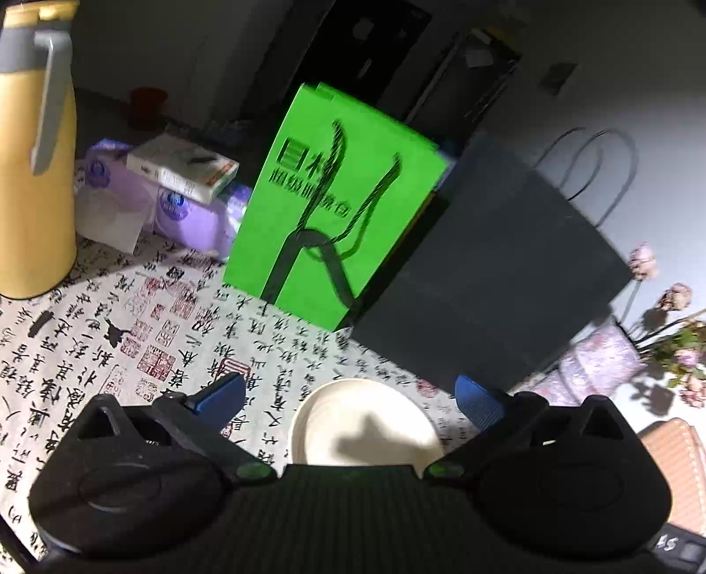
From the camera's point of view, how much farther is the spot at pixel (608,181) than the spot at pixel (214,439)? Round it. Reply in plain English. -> With the spot at pixel (214,439) set to zero depth, the spot at pixel (608,181) sits at 94 cm.
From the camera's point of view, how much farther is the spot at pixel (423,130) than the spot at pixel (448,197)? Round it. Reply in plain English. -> With the spot at pixel (448,197) set to zero depth, the spot at pixel (423,130) sits at 226 cm.
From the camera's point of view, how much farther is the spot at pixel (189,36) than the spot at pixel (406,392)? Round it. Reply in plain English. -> With the spot at pixel (406,392) set to zero depth, the spot at pixel (189,36) sits at 120 cm.
